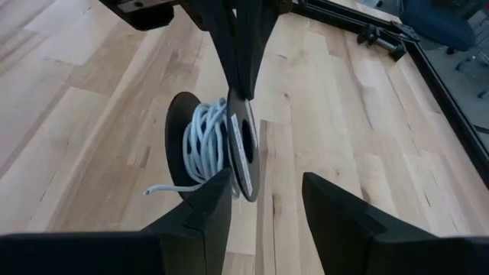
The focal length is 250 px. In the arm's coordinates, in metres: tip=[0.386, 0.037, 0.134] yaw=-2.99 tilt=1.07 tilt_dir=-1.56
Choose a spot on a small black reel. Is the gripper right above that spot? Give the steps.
Small black reel: pixel (241, 138)
Spot straight below the gripper: (254, 203)
Gap right in the picture ~ -0.011 m
Gap up in the picture ~ 0.026 m
Picture right, in the arm's axes = (cos(yaw), sin(yaw)) = (cos(-2.99), sin(-2.99)) = (-0.989, -0.151)
Picture up, in the arm's axes = (-sin(yaw), cos(yaw)) = (0.151, -0.989)
Move = gap right * picture right + gap up * picture up = -0.011 * (-0.989, -0.151) + 0.026 * (0.151, -0.989) = (0.015, -0.024) m
Target = tip + move = (0.386, 0.037) + (0.015, -0.024) = (0.401, 0.013) m
Length of the move = sqrt(0.015**2 + (-0.024)**2) = 0.028 m
Lined up (within 0.02 m)? 0.028 >= 0.02, so no
